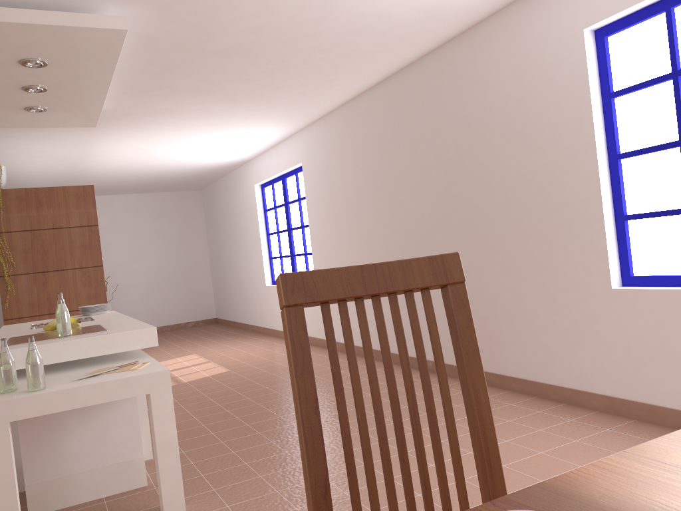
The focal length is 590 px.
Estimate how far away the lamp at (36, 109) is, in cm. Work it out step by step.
Edge pixels: (24, 109), (47, 109)
True size: about 16.5 cm
Size in pixels = 47 - 24 = 23 px
Depth = focal length * true size / size in pixels = 590 * 16.5 / 23 = 423.3 cm
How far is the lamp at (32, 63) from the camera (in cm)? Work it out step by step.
Edge pixels: (20, 63), (47, 62)
True size: about 15.9 cm
Size in pixels = sqrt((47 - 20)^2 + (63 - 62)^2) = 27 px
Depth = focal length * true size / size in pixels = 590 * 15.9 / 27 = 347.4 cm
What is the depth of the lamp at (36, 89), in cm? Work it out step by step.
Edge pixels: (22, 88), (47, 88)
True size: about 16.3 cm
Size in pixels = 47 - 22 = 25 px
Depth = focal length * true size / size in pixels = 590 * 16.3 / 25 = 384.7 cm
